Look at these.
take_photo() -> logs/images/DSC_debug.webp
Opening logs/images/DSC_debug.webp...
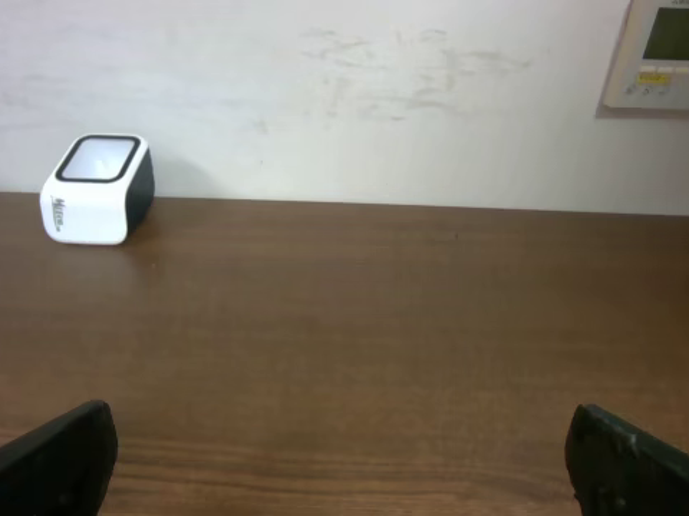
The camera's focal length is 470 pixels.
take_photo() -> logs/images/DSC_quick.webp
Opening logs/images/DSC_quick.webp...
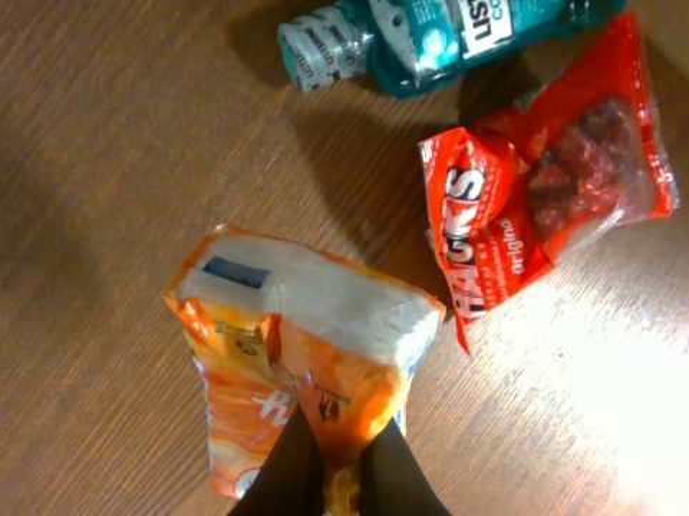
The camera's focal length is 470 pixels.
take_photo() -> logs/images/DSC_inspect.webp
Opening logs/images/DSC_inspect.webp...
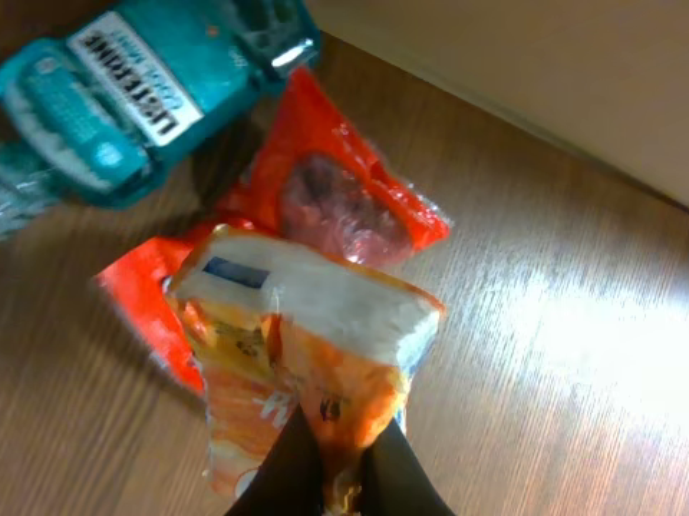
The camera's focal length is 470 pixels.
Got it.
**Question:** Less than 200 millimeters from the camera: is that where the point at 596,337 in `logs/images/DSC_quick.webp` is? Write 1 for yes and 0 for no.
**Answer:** 0

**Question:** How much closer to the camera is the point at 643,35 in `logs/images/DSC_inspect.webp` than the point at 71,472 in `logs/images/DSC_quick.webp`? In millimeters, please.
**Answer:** 38 millimeters.

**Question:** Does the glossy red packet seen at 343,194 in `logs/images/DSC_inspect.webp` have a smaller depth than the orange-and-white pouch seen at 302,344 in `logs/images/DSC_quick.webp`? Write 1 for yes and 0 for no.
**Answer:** 0

